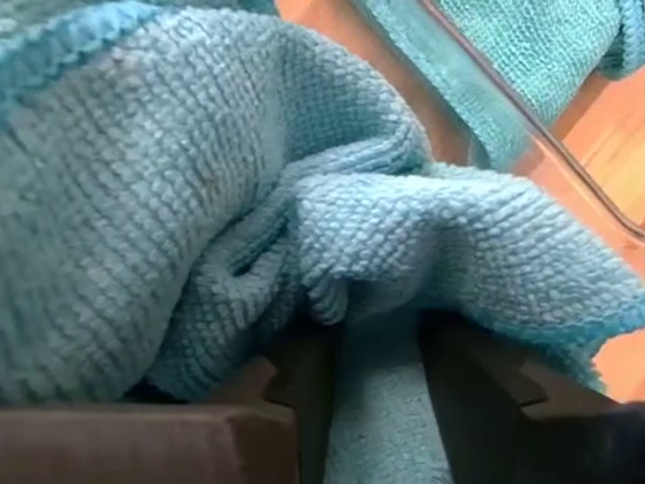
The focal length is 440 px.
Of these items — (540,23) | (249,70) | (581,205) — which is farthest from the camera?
(581,205)

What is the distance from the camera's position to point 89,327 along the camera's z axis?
69mm

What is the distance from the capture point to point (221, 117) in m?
0.081

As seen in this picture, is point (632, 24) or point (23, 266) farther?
point (632, 24)

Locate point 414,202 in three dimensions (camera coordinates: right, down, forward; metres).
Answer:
(0.017, -0.007, 0.078)

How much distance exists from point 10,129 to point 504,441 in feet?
0.276

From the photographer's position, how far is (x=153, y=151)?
0.244 ft

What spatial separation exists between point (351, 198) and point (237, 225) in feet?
0.080

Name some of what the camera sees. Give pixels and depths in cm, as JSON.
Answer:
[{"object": "bunched teal towel", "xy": [180, 230], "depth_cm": 7.7}]

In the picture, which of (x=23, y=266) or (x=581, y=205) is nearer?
(x=23, y=266)

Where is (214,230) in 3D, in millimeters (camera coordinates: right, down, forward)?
(-21, -2, 84)

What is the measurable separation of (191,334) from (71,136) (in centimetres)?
3.9

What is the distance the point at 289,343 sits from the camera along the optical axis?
0.257 feet

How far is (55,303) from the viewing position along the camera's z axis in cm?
6.7

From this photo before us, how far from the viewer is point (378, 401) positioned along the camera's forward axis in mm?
96

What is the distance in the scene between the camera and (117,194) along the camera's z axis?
0.236 ft

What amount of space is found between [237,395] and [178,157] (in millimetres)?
41

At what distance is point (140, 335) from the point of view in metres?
0.075
